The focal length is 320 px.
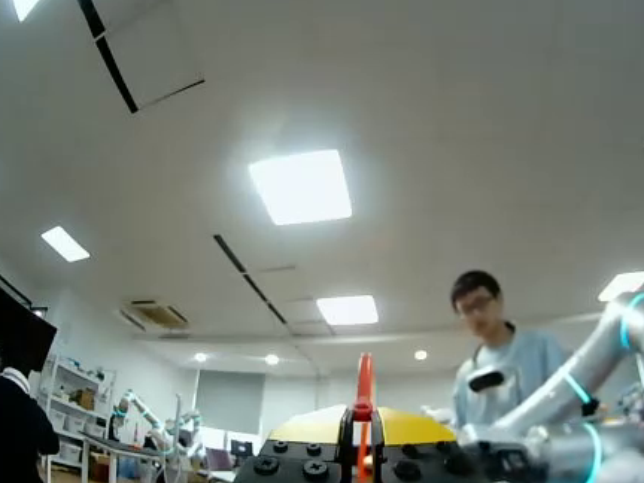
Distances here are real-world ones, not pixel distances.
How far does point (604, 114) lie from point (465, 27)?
3.495 ft

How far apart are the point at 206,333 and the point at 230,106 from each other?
362.9 cm

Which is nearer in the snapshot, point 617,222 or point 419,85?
point 419,85

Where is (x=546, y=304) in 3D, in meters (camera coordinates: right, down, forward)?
(2.787, 0.747, 3.173)

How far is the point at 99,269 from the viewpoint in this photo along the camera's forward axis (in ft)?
10.415

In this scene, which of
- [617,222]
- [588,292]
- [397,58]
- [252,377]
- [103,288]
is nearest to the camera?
[397,58]

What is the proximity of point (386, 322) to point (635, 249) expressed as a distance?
10.392 feet

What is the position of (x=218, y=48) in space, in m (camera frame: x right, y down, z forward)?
(-0.574, -1.014, 1.372)

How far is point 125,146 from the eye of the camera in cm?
187.3

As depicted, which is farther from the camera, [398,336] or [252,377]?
[252,377]

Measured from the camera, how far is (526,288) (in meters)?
2.916

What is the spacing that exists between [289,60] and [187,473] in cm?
337.1

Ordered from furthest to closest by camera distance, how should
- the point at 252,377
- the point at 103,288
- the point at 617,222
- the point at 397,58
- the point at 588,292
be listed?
the point at 252,377, the point at 103,288, the point at 588,292, the point at 617,222, the point at 397,58

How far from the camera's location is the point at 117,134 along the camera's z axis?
5.865 feet

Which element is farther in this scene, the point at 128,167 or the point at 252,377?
the point at 252,377

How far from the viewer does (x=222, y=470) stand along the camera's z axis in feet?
6.650

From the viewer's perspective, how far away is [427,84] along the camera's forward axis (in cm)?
145.5

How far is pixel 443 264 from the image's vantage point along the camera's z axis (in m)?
2.706

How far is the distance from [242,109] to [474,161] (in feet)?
4.750

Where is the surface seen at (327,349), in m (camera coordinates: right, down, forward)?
(0.052, 1.523, 4.295)

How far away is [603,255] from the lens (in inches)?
91.23

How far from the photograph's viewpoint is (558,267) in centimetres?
255.1

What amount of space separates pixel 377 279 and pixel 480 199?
4.259 ft
